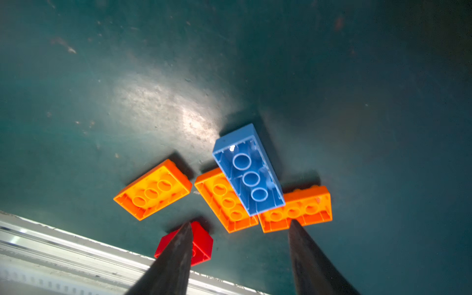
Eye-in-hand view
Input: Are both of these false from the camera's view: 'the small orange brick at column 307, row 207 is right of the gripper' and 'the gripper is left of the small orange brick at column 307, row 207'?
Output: no
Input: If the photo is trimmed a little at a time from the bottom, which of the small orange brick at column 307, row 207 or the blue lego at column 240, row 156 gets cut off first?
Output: the small orange brick
